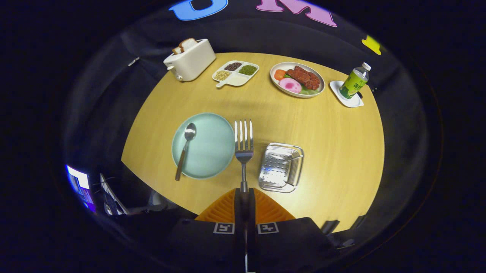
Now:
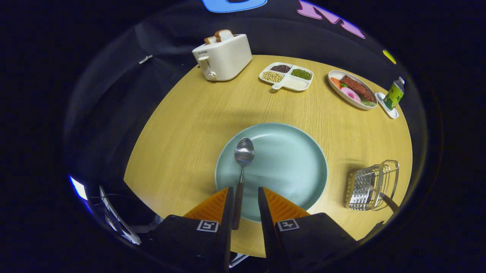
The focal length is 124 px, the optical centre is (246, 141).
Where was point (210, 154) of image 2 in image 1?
[174, 135]
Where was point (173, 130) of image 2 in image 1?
[154, 120]
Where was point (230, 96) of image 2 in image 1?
[190, 93]
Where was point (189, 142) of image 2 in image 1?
[163, 128]
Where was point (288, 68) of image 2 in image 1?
[239, 65]
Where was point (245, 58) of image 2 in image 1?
[206, 61]
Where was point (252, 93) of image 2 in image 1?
[205, 90]
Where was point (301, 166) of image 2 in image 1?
[222, 142]
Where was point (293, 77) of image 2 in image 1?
[238, 74]
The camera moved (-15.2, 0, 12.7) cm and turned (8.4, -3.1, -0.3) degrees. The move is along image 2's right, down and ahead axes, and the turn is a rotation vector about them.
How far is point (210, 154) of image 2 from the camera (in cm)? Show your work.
In image 1: (174, 135)
Lens distortion: too large to triangulate
Estimated depth ≈ 26.9 cm
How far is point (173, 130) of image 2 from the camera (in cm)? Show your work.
In image 1: (154, 120)
Lens distortion: too large to triangulate
Estimated depth ≈ 33.2 cm
